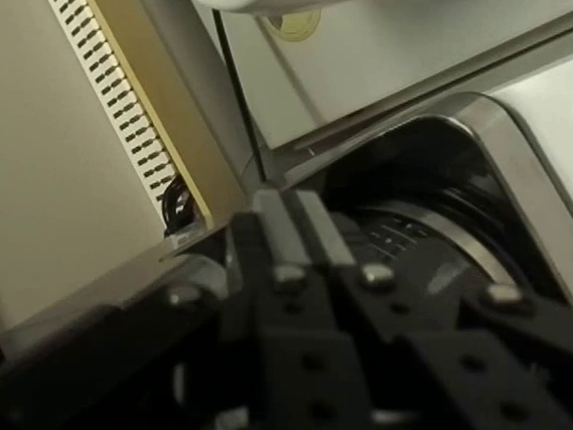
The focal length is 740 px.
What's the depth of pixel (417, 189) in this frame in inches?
17.2 inches
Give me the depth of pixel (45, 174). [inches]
24.9 inches
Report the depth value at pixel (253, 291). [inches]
5.1 inches
